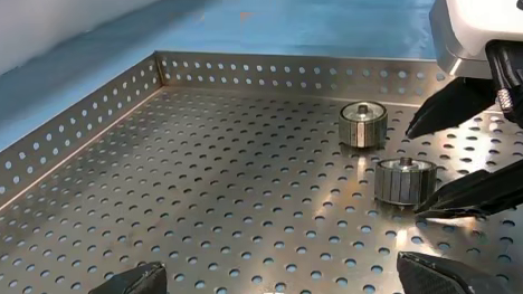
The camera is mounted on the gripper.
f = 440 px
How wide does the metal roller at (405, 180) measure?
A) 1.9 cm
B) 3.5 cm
B
